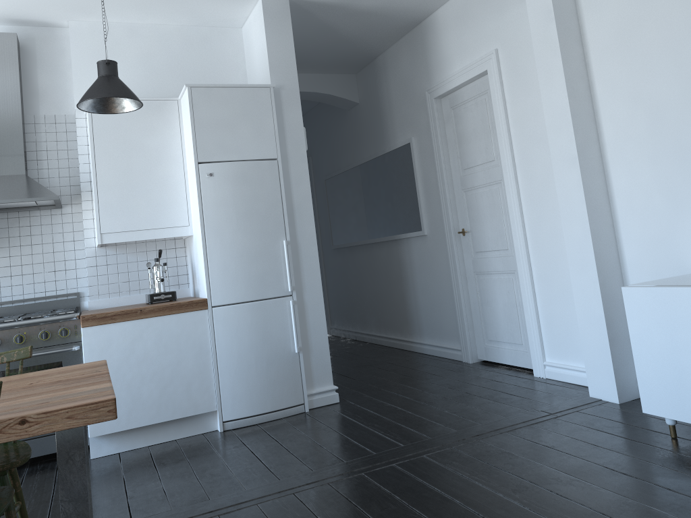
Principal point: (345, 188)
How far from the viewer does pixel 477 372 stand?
474cm

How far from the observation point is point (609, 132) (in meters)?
3.66

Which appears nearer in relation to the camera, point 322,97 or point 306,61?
point 306,61

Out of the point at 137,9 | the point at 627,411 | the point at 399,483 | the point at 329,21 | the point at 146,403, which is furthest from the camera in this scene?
the point at 329,21

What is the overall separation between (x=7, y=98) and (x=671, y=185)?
14.5 ft

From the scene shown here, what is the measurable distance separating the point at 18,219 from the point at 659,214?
4316mm

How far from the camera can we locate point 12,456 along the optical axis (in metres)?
2.29

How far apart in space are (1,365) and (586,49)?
4145 mm

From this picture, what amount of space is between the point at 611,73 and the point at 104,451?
3.90 meters

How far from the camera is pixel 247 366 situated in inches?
159

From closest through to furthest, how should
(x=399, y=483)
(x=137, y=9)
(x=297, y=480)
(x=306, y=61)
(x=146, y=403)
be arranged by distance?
(x=399, y=483) < (x=297, y=480) < (x=146, y=403) < (x=137, y=9) < (x=306, y=61)

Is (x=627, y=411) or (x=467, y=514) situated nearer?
(x=467, y=514)

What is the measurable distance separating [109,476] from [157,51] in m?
3.12

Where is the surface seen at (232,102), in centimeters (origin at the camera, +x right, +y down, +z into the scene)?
(-82, -62, 429)

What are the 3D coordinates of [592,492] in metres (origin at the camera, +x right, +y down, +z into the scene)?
(0.99, 1.22, 2.37)

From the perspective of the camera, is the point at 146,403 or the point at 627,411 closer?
the point at 627,411

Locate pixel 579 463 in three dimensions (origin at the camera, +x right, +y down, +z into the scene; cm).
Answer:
(105, 124, 268)

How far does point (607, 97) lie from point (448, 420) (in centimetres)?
219

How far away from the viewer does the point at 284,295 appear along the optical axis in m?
4.22

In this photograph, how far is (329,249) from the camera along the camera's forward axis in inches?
313

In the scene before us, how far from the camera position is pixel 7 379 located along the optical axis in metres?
2.46

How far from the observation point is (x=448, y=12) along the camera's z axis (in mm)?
5118

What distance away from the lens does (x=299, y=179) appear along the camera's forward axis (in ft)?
14.7
